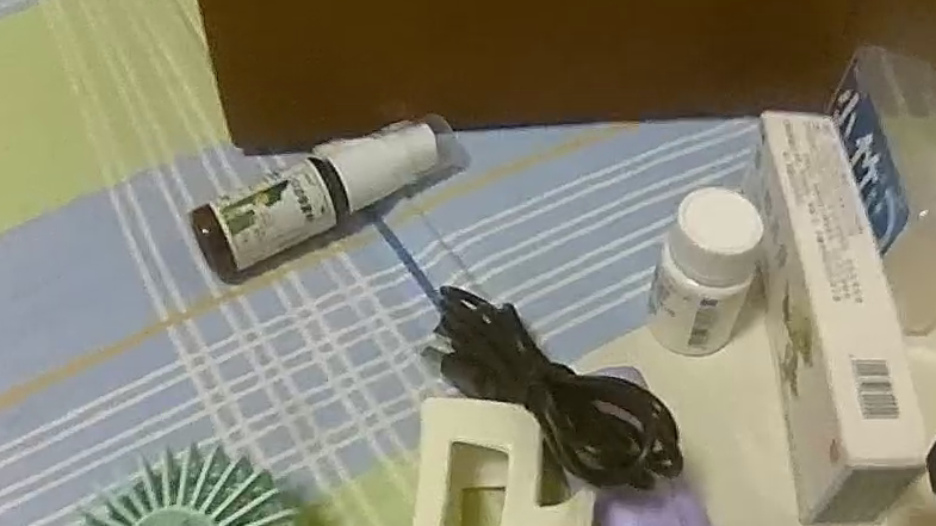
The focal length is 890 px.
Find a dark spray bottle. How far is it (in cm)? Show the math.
Location: (316, 192)
Edge pixels: (309, 157), (343, 225)
Apparent span = sqrt((343 - 309)^2 + (225 - 157)^2) = 76 px
Actual span ≈ 2.4 cm
Distance from the camera = focal length * actual span / apparent span = 890 * 2.4 / 76 = 28.1 cm
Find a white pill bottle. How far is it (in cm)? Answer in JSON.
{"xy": [701, 276], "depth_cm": 23.4}
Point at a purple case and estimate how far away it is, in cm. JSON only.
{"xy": [657, 513], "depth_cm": 21.2}
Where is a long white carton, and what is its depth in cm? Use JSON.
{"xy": [841, 335], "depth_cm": 22.0}
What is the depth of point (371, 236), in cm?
28.7
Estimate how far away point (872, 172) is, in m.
0.252
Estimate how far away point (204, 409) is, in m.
0.248
